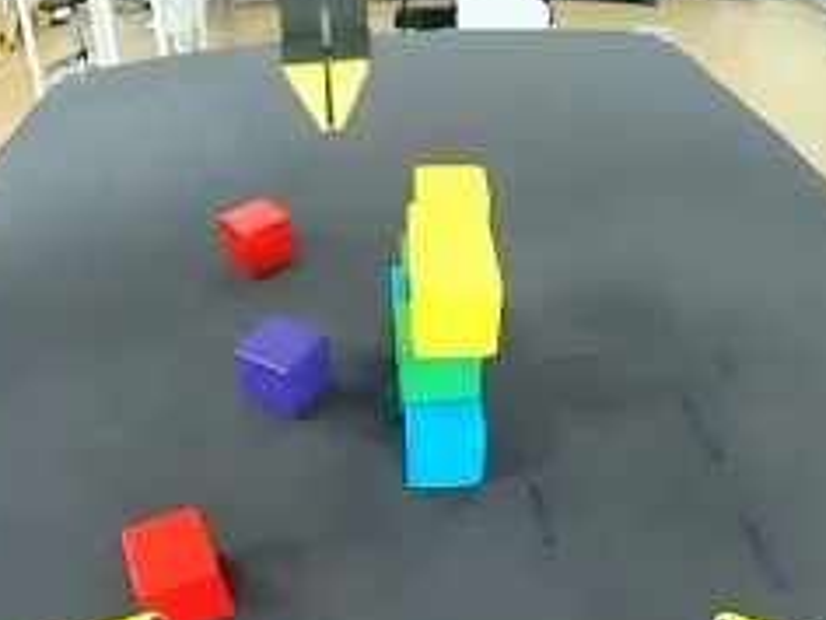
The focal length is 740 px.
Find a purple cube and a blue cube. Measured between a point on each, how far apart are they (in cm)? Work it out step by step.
Purple cube: at (285, 359), depth ≈ 31.1 cm
Blue cube: at (449, 436), depth ≈ 28.6 cm
Offset in the image plane ≈ 7.7 cm
Depth offset = 31.1 - 28.6 = 2.5 cm
Straight-line distance = √(offset in the image plane² + depth offset²) = √(7.7² + 2.5²) = 8.1 cm
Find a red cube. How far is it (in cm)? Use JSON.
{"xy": [169, 551], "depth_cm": 23.5}
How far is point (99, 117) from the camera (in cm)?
58.8
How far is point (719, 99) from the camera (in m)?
0.632
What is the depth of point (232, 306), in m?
0.385
